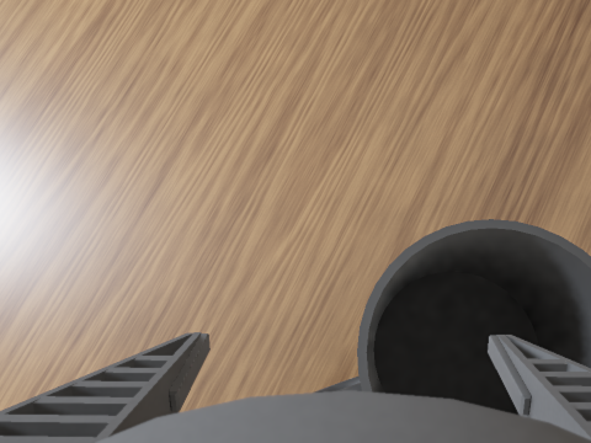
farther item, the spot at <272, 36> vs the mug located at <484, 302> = the spot at <272, 36>
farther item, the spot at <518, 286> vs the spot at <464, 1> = the spot at <464, 1>
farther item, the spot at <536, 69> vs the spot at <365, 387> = the spot at <536, 69>
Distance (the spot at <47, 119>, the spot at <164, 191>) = 0.095 m
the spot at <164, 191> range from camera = 0.292 m
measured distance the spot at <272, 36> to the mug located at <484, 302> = 0.201 m
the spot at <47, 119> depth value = 0.318 m
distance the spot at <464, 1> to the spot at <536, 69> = 0.061 m
